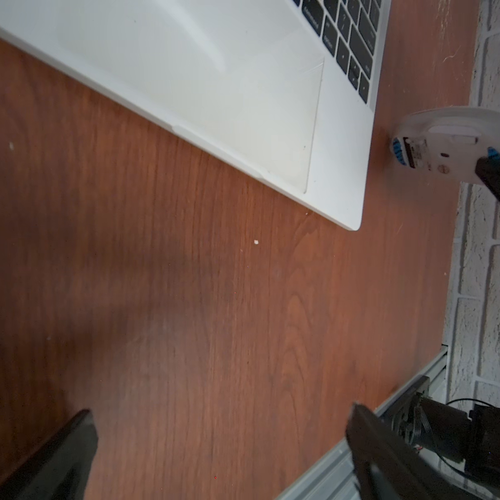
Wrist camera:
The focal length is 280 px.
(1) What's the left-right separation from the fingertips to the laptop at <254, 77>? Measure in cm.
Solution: right: 1.5 cm
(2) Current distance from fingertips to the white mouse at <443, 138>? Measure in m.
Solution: 0.274 m
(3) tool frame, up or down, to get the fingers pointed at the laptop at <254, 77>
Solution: up
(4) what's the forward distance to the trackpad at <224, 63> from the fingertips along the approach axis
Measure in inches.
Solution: 3.4 in
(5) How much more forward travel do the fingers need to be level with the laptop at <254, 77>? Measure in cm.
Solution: 9.9 cm
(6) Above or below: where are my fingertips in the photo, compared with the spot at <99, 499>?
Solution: above
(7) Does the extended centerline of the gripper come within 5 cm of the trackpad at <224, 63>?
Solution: no
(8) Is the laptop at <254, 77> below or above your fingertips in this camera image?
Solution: above
